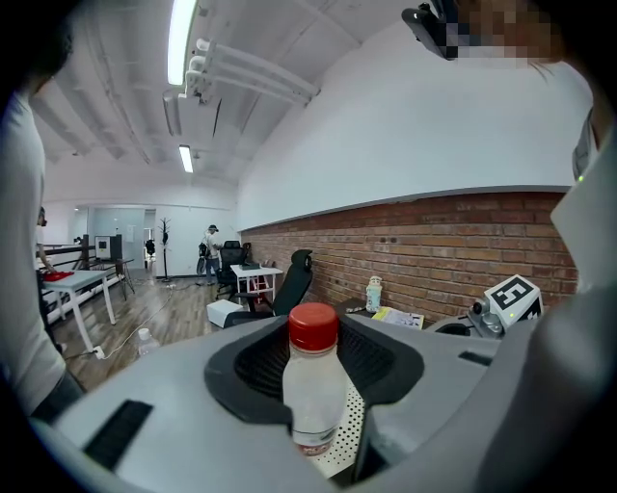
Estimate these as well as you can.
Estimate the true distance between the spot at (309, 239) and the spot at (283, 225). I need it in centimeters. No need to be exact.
about 62 centimeters

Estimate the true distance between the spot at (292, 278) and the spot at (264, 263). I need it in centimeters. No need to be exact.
about 103 centimeters

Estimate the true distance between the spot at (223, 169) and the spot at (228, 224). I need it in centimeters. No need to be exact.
about 169 centimeters

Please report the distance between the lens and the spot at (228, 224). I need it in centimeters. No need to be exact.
about 427 centimeters

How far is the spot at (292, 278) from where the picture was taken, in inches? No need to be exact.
about 52 inches

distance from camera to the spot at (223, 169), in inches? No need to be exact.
about 143 inches

